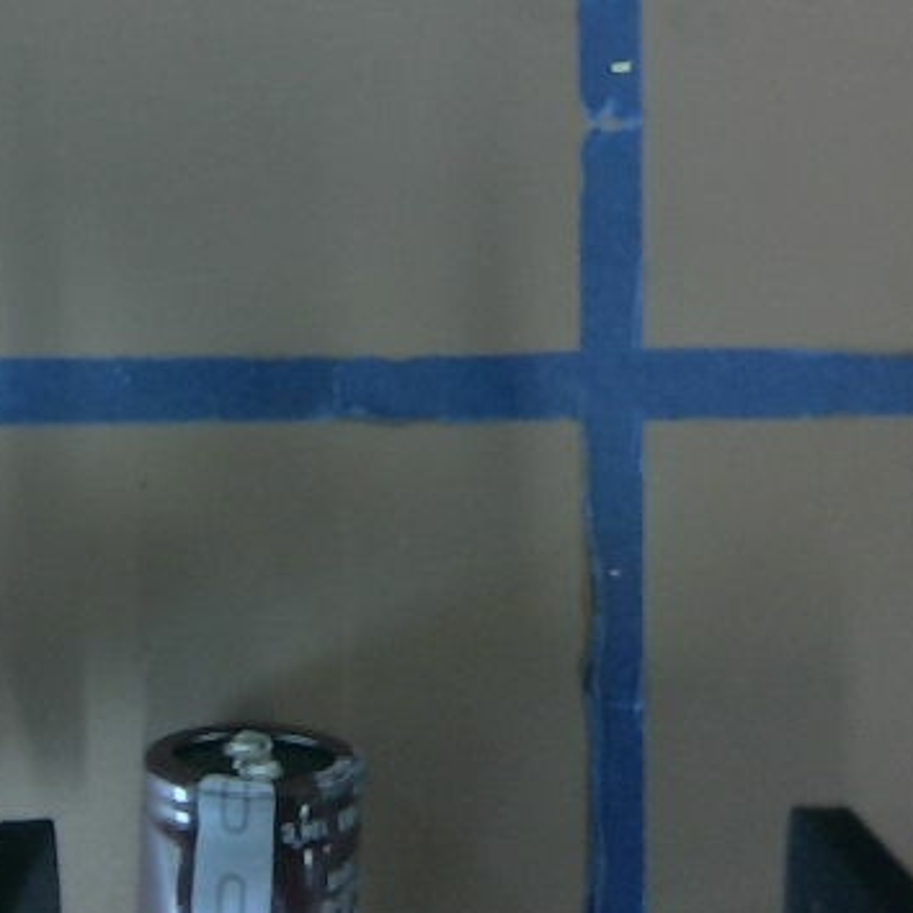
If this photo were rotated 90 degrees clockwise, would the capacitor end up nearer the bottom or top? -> top
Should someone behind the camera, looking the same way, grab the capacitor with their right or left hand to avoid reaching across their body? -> left
